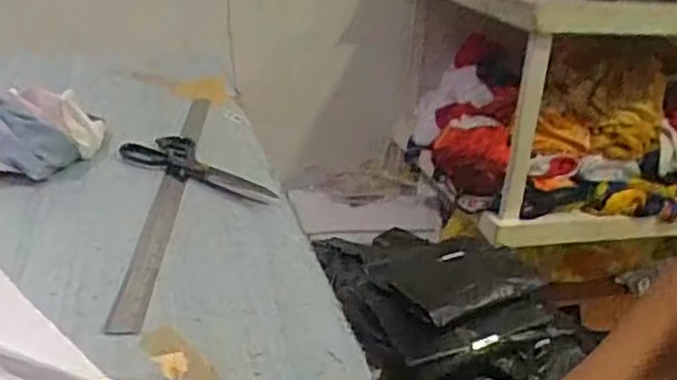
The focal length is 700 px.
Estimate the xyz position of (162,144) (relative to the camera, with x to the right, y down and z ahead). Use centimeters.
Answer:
(-23.0, -6.0, 92.0)

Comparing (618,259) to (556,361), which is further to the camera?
(618,259)

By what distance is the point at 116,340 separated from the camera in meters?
0.556

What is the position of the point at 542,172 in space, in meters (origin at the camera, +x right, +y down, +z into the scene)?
(0.462, -0.039, 1.586)

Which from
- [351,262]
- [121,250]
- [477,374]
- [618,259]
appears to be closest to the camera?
[121,250]

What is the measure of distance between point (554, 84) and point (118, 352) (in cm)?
124.7

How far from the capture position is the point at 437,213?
80.92 inches

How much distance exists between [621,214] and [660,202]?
9.6cm

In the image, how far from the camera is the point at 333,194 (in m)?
2.183

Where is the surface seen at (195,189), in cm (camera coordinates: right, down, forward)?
(-16.5, -0.1, 81.0)

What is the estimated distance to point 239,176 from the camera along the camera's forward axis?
84.7 centimetres

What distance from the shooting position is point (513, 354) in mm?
1121

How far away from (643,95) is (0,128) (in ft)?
4.162

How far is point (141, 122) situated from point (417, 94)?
849mm

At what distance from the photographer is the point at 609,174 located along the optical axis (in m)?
1.601

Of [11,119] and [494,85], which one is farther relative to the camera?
[494,85]

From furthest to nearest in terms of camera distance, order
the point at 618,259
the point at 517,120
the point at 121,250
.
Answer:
the point at 618,259
the point at 517,120
the point at 121,250

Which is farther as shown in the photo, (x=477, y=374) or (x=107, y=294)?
(x=477, y=374)

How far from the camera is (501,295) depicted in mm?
1147

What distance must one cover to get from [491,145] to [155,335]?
113.5 cm

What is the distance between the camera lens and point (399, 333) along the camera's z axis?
3.550ft

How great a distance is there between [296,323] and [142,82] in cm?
87.5

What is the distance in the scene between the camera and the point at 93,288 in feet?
2.053
